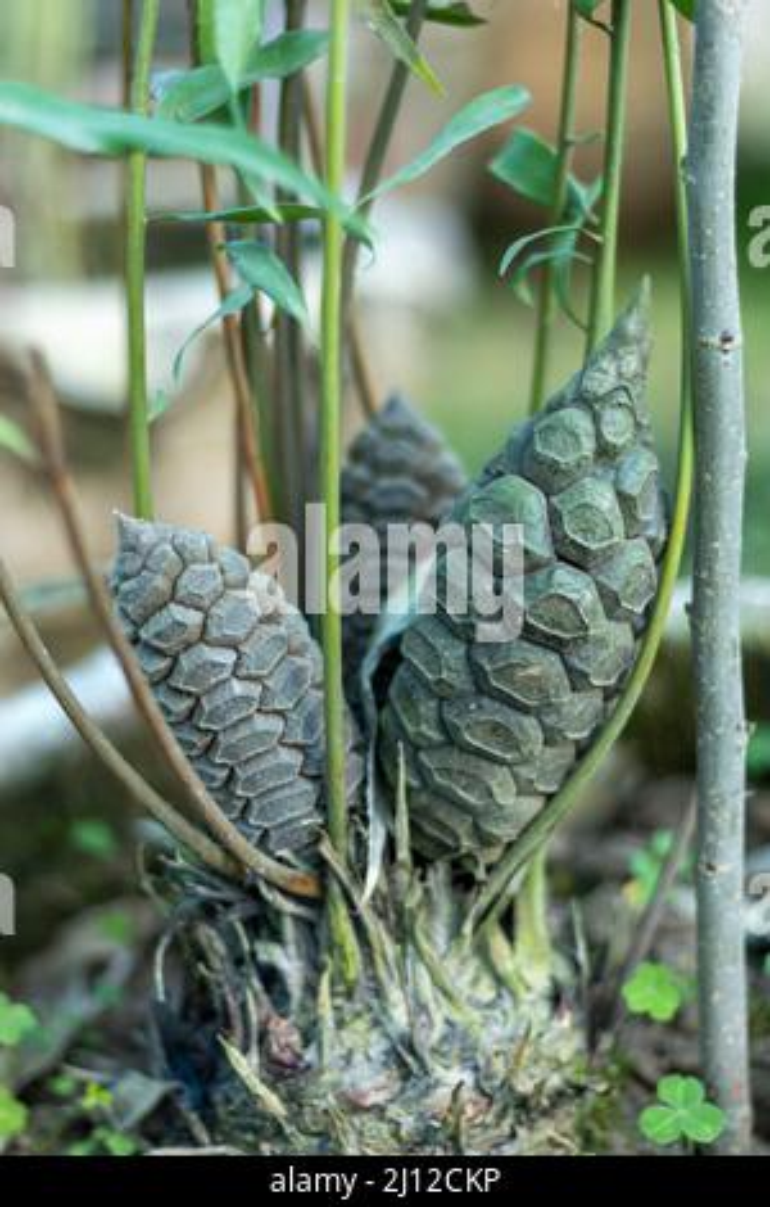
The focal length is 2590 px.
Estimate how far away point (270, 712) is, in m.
0.647
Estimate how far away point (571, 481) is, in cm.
62.0
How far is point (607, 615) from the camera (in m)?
0.630
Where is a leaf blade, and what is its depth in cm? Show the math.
Pixel: (460, 132)
Edges: (365, 199), (524, 88)
Span in the image = √((524 - 365)² + (199 - 88)²) = 194 px
True span ≈ 4.4 cm
Distance = focal length × true span / span in the image = 2590 × 4.4 / 194 = 58.7 cm
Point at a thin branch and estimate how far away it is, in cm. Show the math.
Pixel: (124, 648)
Edges: (37, 355), (299, 894)
Span in the image = √((299 - 37)² + (894 - 355)²) = 599 px
True span ≈ 14.1 cm
Distance = focal length × true span / span in the image = 2590 × 14.1 / 599 = 61.0 cm
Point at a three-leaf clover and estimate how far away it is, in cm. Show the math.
Pixel: (681, 1113)
Edges: (642, 1113), (725, 1118)
Span in the image = √((725 - 642)² + (1118 - 1113)²) = 83 px
True span ≈ 2.2 cm
Distance = focal length × true span / span in the image = 2590 × 2.2 / 83 = 68.7 cm
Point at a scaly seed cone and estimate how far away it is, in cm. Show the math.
Pixel: (571, 615)
Edges: (442, 856), (642, 296)
Span in the image = √((642 - 442)² + (856 - 296)²) = 595 px
True span ≈ 14.5 cm
Distance = focal length × true span / span in the image = 2590 × 14.5 / 595 = 63.1 cm
